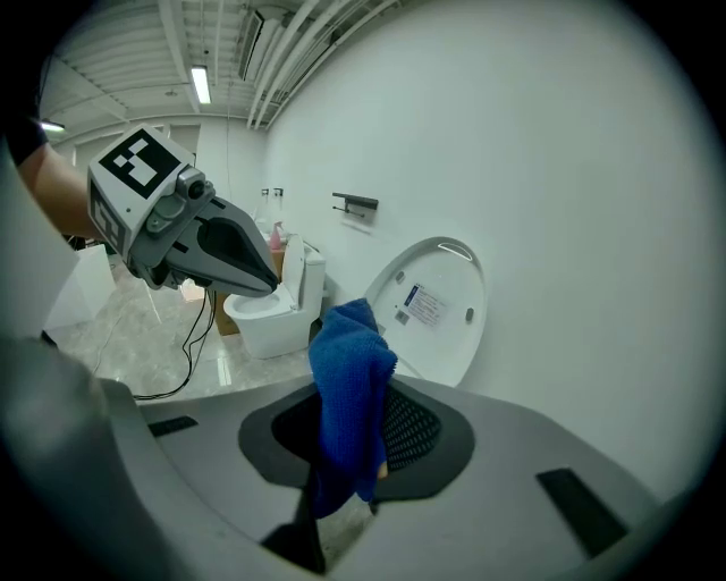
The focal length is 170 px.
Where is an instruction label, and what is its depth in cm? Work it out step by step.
Location: (424, 305)
Edge pixels: (408, 294), (440, 318)
Apparent size = sqrt((440 - 408)^2 + (318 - 294)^2) = 40 px
Physical size ≈ 13.7 cm
Distance = focal length * physical size / apparent size = 170 * 13.7 / 40 = 58.2 cm
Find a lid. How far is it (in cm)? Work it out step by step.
Location: (293, 264)
Edge pixels: (293, 235), (293, 308)
Apparent size = 308 - 235 = 73 px
Physical size ≈ 46.9 cm
Distance = focal length * physical size / apparent size = 170 * 46.9 / 73 = 109.2 cm
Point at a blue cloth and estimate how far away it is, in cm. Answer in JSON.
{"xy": [352, 360], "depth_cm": 7.5}
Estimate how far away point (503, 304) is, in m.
0.446
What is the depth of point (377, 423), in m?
0.073
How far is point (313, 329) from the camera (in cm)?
148.7
